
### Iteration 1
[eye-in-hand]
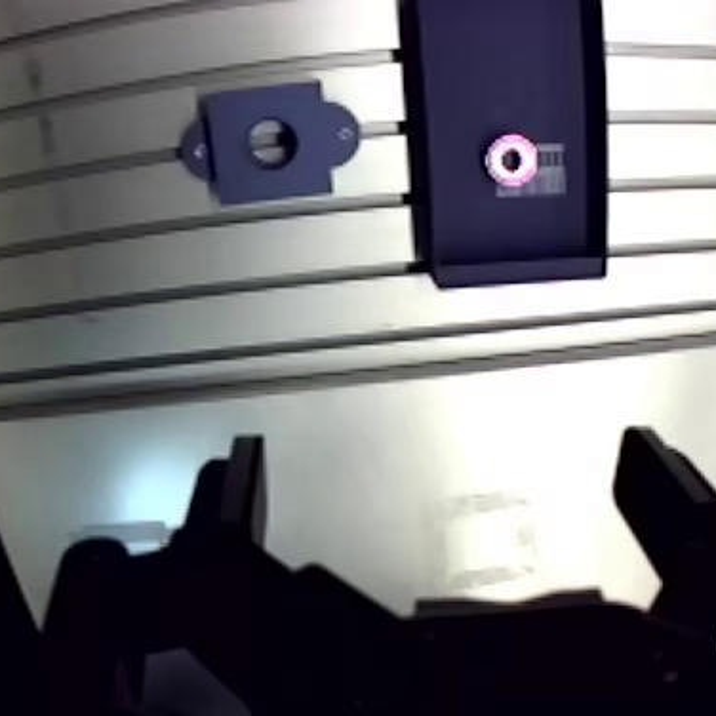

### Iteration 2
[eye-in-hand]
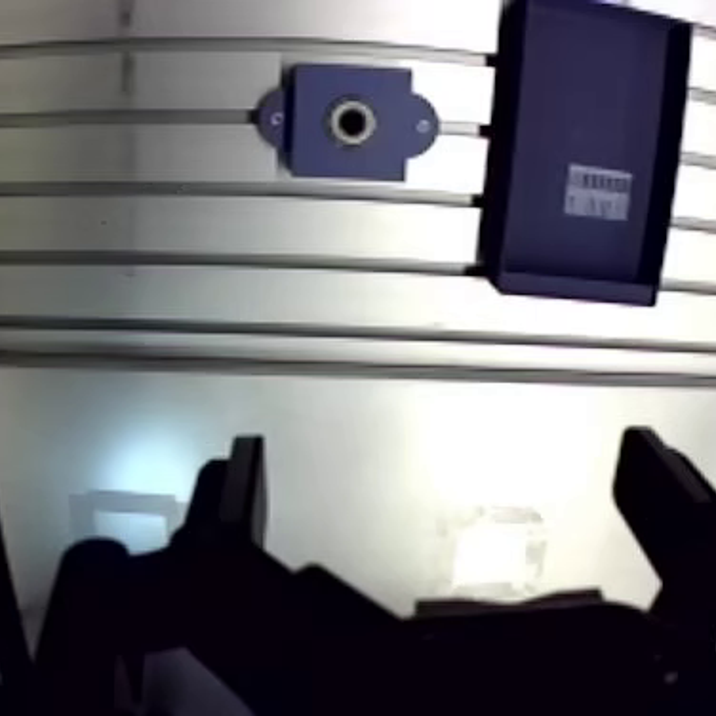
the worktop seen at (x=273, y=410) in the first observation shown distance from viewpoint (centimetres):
54.1
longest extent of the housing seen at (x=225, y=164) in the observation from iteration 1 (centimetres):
12.3
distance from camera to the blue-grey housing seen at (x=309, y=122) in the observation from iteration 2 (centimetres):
44.6
